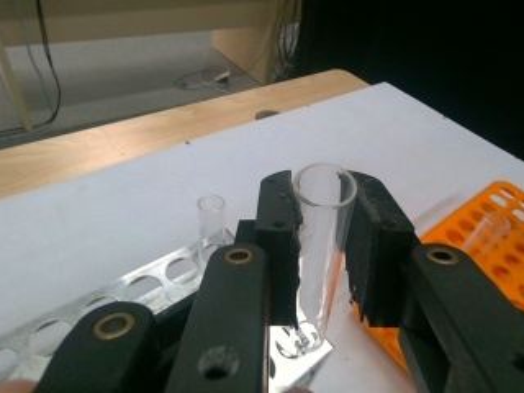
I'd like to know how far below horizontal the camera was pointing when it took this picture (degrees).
43

